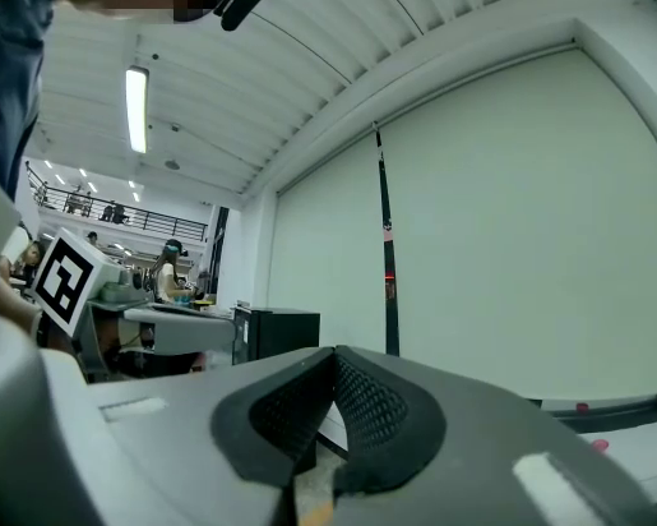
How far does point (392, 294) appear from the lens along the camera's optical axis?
1170 mm

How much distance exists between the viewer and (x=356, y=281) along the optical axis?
137.0 cm

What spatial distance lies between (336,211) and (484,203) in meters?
1.109

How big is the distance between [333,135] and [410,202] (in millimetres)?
961

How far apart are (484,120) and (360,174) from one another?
95.2cm

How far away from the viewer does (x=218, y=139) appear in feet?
5.946

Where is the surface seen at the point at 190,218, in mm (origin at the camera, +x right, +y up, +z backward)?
(-4911, 1504, -5972)

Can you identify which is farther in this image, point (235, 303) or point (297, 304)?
point (235, 303)

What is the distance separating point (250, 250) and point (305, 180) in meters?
1.159

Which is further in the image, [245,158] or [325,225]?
[245,158]

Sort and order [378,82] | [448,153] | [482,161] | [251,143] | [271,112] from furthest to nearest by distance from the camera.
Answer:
[251,143] → [271,112] → [378,82] → [448,153] → [482,161]

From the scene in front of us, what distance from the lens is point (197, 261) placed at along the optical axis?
6228 millimetres

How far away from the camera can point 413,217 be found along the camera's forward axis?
1095 millimetres

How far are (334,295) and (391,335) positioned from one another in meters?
0.535

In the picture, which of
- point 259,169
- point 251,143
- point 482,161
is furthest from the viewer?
point 259,169

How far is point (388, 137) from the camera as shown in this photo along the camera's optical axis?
1.267m

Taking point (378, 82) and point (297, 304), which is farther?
point (297, 304)

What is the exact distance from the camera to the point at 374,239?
1296 millimetres

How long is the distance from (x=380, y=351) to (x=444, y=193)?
104.3 cm

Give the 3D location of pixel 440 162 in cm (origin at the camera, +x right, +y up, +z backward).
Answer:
(67.0, 59.6, -96.3)

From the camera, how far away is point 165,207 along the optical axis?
5.457 metres

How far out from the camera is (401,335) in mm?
1105

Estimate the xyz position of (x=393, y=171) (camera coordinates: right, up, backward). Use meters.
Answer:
(0.454, 0.639, -1.223)
